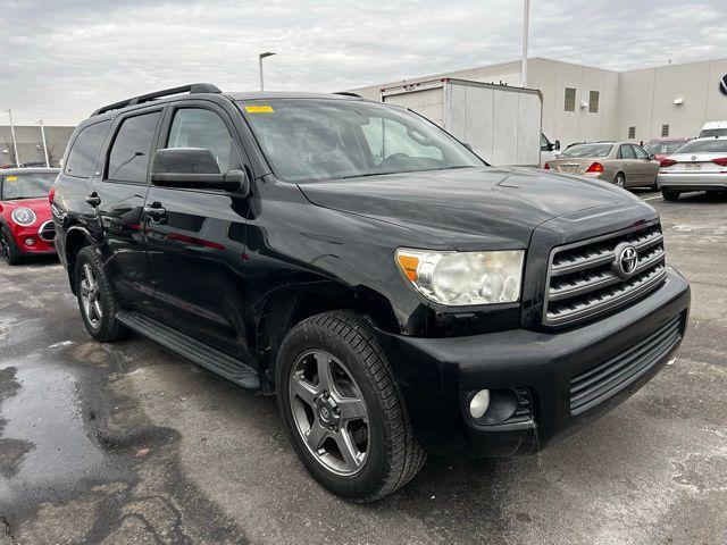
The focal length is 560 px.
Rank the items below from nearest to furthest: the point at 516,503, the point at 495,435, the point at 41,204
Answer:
the point at 495,435, the point at 516,503, the point at 41,204

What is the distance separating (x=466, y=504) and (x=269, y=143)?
6.55 ft

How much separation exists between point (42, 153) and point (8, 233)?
193ft

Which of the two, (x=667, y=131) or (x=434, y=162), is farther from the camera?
(x=667, y=131)

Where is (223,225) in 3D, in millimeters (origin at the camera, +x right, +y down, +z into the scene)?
(-727, -244, 2920)

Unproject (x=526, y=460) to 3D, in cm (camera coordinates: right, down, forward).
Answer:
(81, 93, 279)

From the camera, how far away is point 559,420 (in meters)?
2.08

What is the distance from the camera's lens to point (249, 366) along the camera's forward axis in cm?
300

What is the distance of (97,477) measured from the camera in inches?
109

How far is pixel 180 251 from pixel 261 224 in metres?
0.80

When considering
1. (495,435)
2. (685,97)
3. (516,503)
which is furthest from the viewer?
(685,97)

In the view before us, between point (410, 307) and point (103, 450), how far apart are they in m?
2.04

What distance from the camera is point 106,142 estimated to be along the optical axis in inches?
175

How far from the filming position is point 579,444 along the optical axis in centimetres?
288

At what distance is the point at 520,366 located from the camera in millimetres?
1988

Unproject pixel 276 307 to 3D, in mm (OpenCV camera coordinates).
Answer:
(-421, 168, 2729)

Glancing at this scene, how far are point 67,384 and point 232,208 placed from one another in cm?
214

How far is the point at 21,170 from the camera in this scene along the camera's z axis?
9773 millimetres

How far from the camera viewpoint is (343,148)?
10.5 feet

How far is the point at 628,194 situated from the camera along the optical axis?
2.91 meters

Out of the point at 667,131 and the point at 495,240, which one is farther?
the point at 667,131

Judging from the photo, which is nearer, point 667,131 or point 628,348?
point 628,348

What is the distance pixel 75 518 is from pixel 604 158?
551 inches
